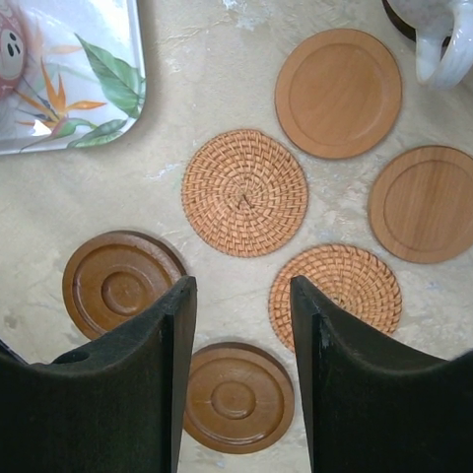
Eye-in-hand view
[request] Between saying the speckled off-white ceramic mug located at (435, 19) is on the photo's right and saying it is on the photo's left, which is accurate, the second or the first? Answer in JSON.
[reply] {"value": "the first"}
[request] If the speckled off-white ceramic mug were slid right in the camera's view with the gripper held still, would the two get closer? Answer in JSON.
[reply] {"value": "no"}
